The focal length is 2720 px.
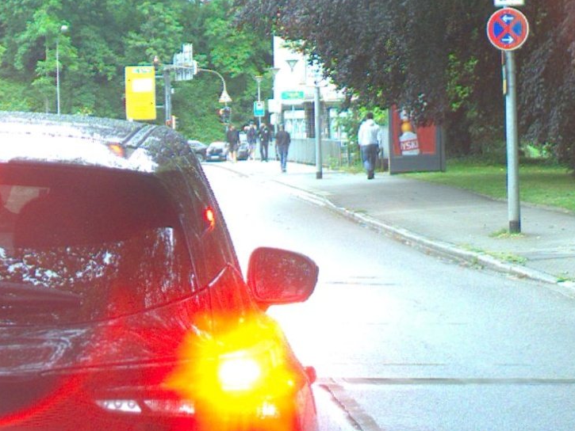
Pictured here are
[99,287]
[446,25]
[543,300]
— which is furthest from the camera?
[446,25]

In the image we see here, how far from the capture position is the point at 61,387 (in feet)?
16.8

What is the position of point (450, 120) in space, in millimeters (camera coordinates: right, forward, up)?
(4154, 69816, 2420)

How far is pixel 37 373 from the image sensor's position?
5.12m

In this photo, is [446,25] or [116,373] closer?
[116,373]

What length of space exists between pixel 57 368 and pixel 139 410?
7.3 inches

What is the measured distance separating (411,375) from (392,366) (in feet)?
2.17

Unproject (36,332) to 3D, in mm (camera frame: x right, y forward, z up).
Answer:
(-476, 5144, -221)

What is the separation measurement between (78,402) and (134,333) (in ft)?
0.80

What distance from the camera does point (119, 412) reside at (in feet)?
16.7

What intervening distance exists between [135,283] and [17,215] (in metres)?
0.31

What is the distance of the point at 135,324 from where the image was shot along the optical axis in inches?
208

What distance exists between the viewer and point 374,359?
19.8 meters

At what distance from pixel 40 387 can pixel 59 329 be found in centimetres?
12

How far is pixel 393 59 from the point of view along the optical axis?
62.7 m

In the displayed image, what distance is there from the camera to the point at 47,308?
17.1ft

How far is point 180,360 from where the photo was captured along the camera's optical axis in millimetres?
5183

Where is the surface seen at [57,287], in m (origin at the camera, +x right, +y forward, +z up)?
(-0.43, 5.08, -0.13)

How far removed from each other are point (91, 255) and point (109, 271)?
0.18 m

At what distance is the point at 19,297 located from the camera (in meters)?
5.11

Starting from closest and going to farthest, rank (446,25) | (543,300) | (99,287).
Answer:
(99,287) < (543,300) < (446,25)

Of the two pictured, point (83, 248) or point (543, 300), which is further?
point (543, 300)
